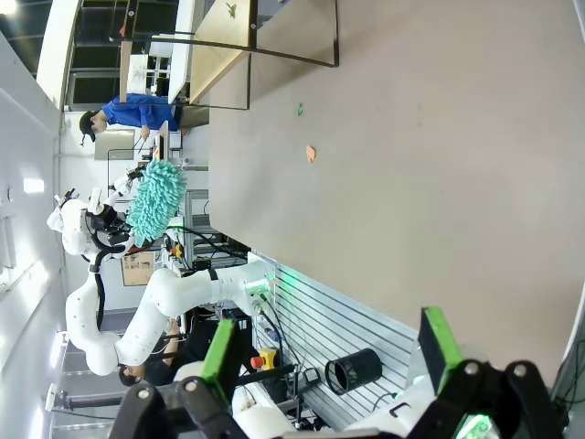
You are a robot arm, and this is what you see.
- Need to know the nearer one: the surface at (x=18, y=295) or the surface at (x=299, y=156).
= surface at (x=299, y=156)
- What's the camera depth reading for the surface at (x=522, y=83)? Use cm.
= 25.0
- Range to the surface at (x=324, y=22)? Use cm.
= 52.0
